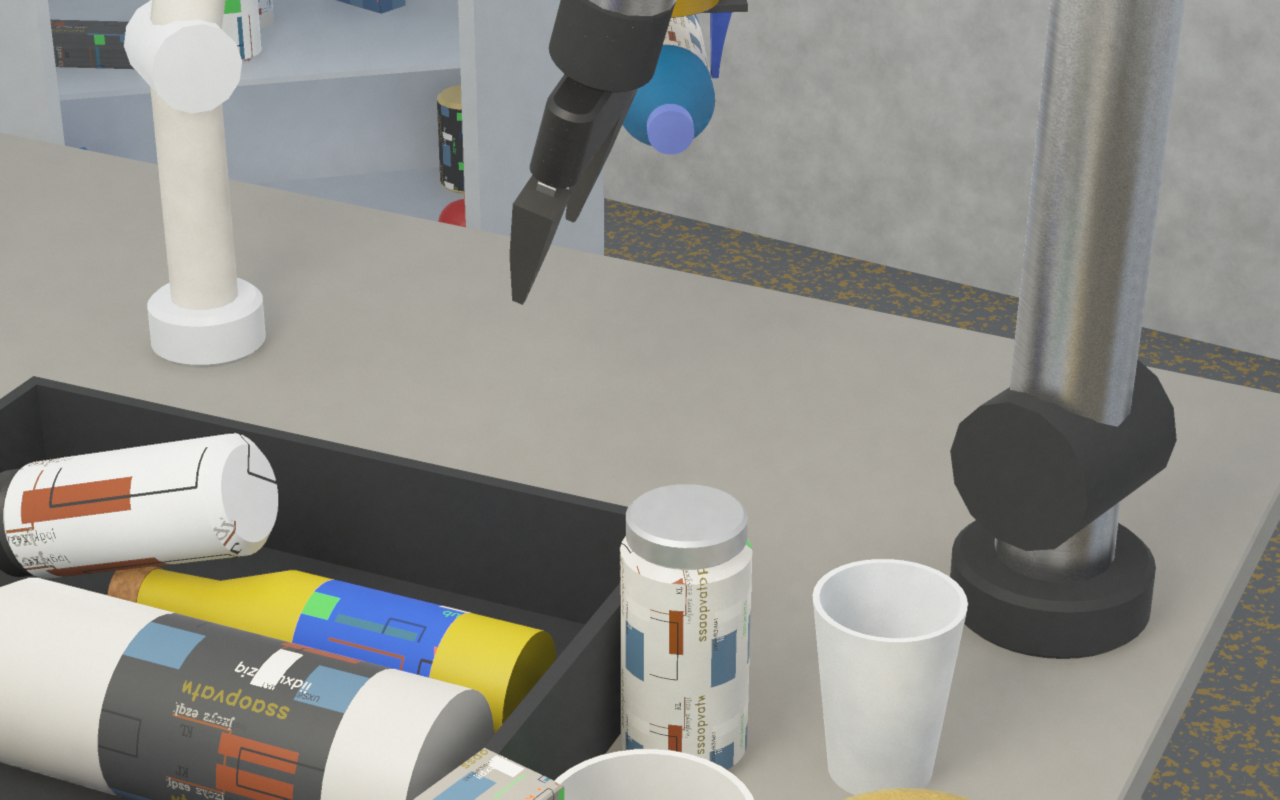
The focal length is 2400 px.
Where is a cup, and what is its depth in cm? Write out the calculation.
Location: (885, 676)
Endpoints: (886, 559), (906, 787)
Apparent size = √((906 - 886)² + (787 - 559)²) = 229 px
Physical size ≈ 10.7 cm
Depth = focal length × physical size / apparent size = 2400 × 10.7 / 229 = 112.1 cm
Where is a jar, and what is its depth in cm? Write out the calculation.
Location: (137, 508)
Endpoints: (129, 448), (143, 567)
Apparent size = √((143 - 129)² + (567 - 448)²) = 120 px
Physical size ≈ 5.9 cm
Depth = focal length × physical size / apparent size = 2400 × 5.9 / 120 = 118.0 cm
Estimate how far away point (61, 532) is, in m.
1.190
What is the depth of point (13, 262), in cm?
167.2
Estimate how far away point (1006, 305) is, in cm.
362.6
